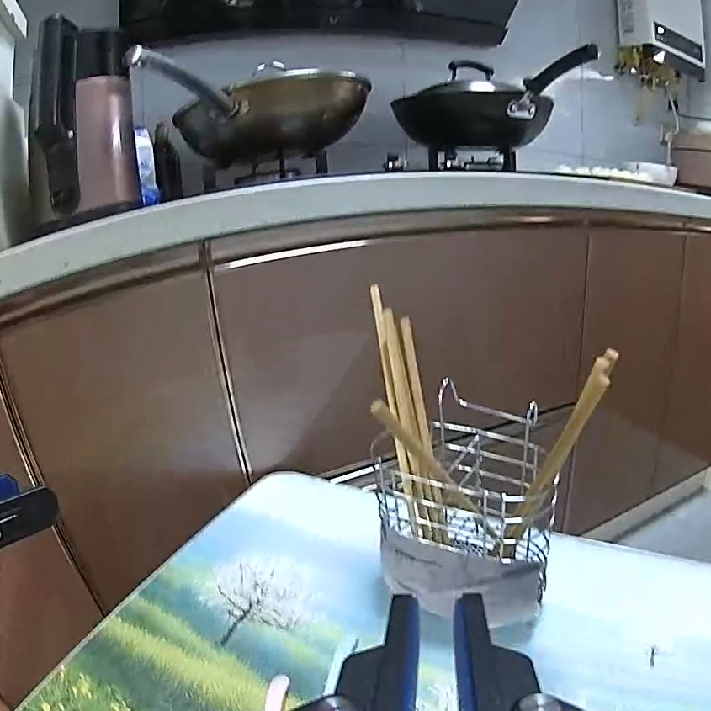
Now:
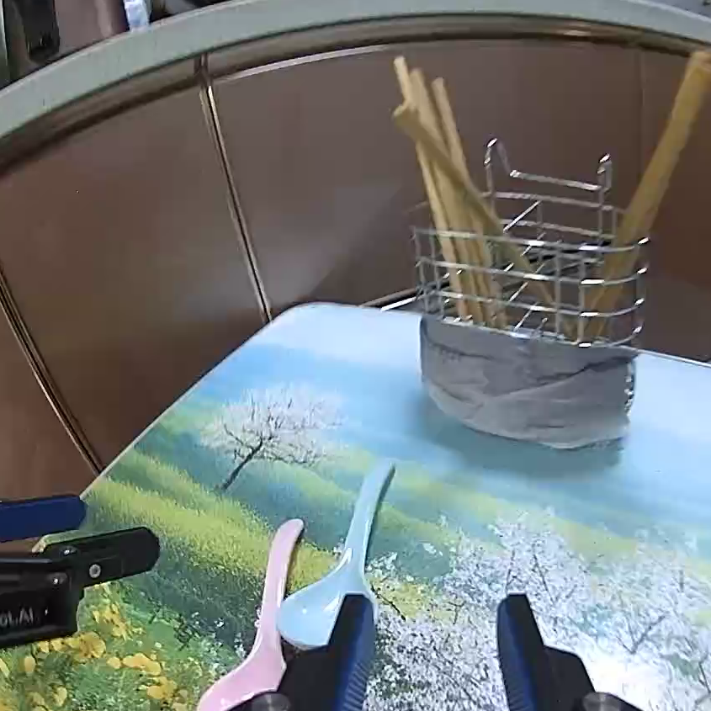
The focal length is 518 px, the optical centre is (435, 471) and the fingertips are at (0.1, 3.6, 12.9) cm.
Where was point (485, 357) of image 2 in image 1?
[430, 562]
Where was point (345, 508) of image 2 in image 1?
[322, 669]
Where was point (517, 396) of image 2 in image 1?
[452, 593]
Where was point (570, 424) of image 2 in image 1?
[493, 612]
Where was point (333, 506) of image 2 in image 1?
[312, 667]
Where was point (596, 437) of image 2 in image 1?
[514, 619]
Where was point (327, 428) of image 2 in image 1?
[305, 599]
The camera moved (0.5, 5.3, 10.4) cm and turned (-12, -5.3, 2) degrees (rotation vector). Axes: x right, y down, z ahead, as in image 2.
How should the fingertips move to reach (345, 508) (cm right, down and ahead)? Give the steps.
Match in image 1: (322, 669)
Lens distortion: too large to triangulate
Depth ≈ 31.3 cm
Right of the camera = (x − centre x) × depth ÷ focal length = (345 − 435) × 31.3 ÷ 518 = -5.4 cm
Down from the camera = (y − centre y) × depth ÷ focal length = (508 − 471) × 31.3 ÷ 518 = 2.2 cm
From the fingertips = (right, down, depth) − fingertips = (-5.4, 2.2, 31.3) − (0.1, 3.6, 12.9) = (-5.5, -1.4, 18.4) cm
Between the fingers? no
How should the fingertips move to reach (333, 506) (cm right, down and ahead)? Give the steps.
Match in image 1: (312, 667)
Lens distortion: too large to triangulate
Depth ≈ 31.5 cm
Right of the camera = (x − centre x) × depth ÷ focal length = (333 − 435) × 31.5 ÷ 518 = -6.2 cm
Down from the camera = (y − centre y) × depth ÷ focal length = (506 − 471) × 31.5 ÷ 518 = 2.1 cm
From the fingertips = (right, down, depth) − fingertips = (-6.2, 2.1, 31.5) − (0.1, 3.6, 12.9) = (-6.3, -1.5, 18.6) cm
Between the fingers? no
